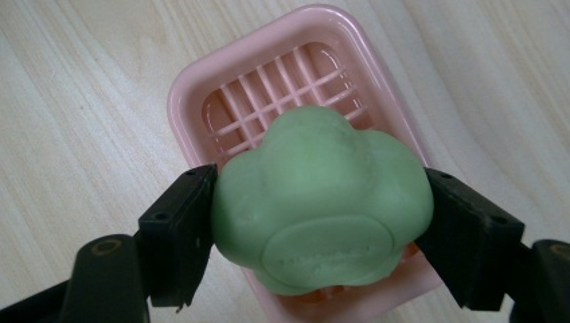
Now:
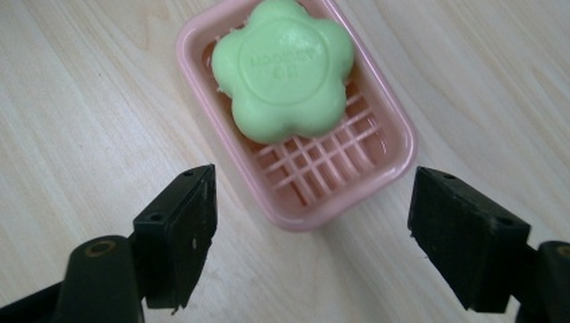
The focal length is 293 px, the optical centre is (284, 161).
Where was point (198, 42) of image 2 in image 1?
[198, 92]
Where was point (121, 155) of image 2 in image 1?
[106, 207]
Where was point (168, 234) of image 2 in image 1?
on the gripper
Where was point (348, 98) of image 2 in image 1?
hidden
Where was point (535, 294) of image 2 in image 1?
on the gripper
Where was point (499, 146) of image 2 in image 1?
[557, 229]
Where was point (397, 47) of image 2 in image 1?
[445, 98]
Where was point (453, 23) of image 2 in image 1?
[520, 72]
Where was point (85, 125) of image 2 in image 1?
[64, 169]
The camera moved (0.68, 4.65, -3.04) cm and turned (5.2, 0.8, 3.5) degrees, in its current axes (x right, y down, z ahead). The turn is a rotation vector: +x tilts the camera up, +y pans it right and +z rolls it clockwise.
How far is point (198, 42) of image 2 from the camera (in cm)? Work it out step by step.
Same point in image 1: (198, 92)
Lens distortion: small
Corrected for the turn = (198, 92) rotated by (-5.2, -0.8, -3.5) degrees = (192, 125)
Disparity in y = 125 - 42 = 83 px
Pixels from centre = 125 - 161 = -36 px
Depth = (focal length * move down - pixels from centre * move ahead) / disparity = (293 * 4.65 - (-36) * (-3.04)) / 83 = (1362.45 - 109.44) / 83 = 1253.01 / 83 = 15.1 cm
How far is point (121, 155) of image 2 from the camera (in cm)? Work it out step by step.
Same point in image 1: (106, 207)
Lens distortion: small
Corrected for the turn = (106, 207) rotated by (-5.2, -0.8, -3.5) degrees = (101, 247)
Disparity in y = 247 - 155 = 92 px
Pixels from centre = 247 - 161 = 86 px
Depth = (focal length * move down - pixels from centre * move ahead) / disparity = (293 * 4.65 - 86 * (-3.04)) / 92 = (1362.45 - (-261.44)) / 92 = 1623.89 / 92 = 17.7 cm
